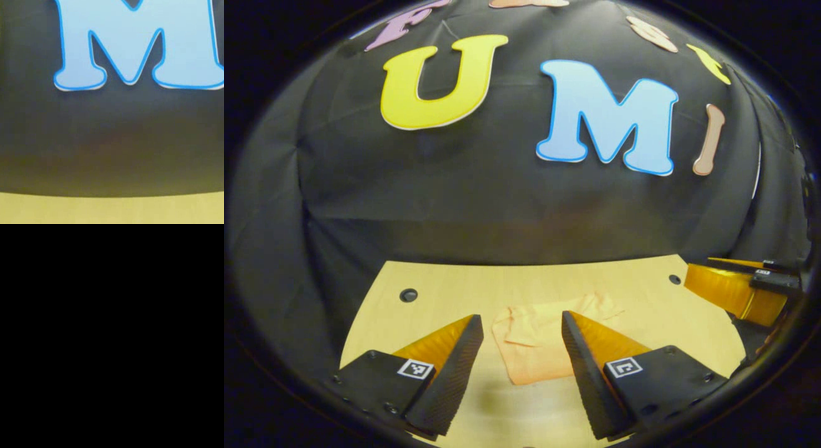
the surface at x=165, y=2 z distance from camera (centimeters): 37.9
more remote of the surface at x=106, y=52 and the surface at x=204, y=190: surface at x=204, y=190
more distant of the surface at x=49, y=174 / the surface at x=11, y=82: surface at x=49, y=174
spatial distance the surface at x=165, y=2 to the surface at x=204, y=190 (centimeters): 57.9
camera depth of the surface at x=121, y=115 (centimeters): 48.4
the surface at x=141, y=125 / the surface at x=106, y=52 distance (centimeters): 20.1
